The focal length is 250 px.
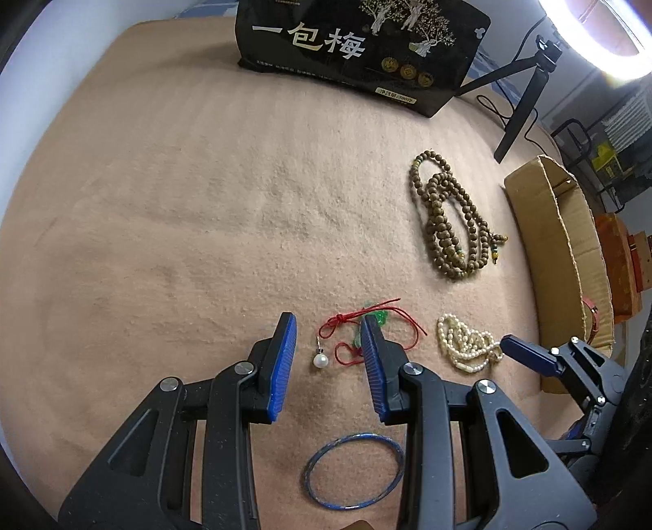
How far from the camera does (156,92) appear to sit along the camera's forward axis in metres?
0.16

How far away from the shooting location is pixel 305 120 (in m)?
0.19

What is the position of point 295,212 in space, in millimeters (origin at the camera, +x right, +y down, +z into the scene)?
(-21, -29, 160)

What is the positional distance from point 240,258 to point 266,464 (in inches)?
5.04

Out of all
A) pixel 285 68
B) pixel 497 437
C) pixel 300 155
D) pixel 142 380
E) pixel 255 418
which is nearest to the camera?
pixel 497 437

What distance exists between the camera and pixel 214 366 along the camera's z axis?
0.395 feet

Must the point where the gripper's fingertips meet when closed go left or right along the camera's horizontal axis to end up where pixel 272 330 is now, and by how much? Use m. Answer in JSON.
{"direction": "left", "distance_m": 0.030}

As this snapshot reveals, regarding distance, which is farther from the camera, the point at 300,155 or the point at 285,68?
the point at 285,68

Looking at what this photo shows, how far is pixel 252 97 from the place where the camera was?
0.607ft

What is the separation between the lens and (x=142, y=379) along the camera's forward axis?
0.344ft

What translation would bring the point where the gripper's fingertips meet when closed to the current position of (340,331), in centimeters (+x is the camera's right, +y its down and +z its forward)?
(0.8, 0.9, 1.4)

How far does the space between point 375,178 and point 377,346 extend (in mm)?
136

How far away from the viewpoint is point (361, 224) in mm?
170

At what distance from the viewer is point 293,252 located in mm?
152

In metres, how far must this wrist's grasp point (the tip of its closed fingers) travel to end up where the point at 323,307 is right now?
0.02

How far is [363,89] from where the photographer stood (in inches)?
8.47

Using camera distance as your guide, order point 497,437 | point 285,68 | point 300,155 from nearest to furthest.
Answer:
point 497,437 → point 300,155 → point 285,68

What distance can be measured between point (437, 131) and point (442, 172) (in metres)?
0.08

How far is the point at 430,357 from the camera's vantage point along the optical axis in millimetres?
151

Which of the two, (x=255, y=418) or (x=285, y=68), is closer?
(x=255, y=418)

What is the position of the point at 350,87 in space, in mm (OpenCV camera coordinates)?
(25, -180, 221)

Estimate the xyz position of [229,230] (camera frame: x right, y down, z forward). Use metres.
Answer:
(-0.060, -0.016, 0.146)

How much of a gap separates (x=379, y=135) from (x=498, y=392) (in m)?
0.21

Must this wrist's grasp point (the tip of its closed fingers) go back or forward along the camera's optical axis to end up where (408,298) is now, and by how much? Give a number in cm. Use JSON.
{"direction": "forward", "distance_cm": 3.0}

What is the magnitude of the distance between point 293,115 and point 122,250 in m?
0.17

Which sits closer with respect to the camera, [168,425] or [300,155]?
[168,425]

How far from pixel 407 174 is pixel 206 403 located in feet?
0.68
